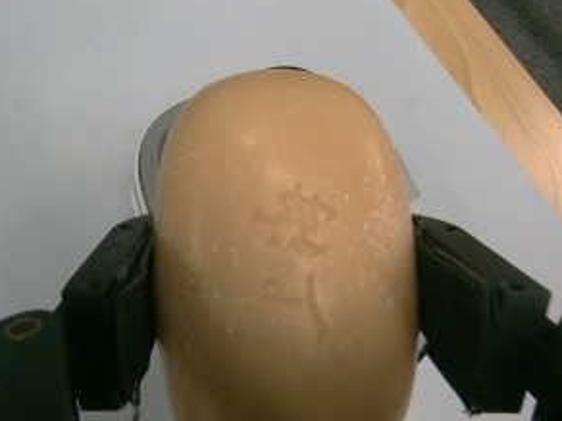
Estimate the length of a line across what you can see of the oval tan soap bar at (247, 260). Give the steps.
Actual span ≈ 5.2 cm
Endpoints: (154, 260), (414, 260)
Span in pixels = 414 − 154 = 260 px
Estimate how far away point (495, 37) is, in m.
0.270
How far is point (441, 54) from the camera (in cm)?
26.1
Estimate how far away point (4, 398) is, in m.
0.052
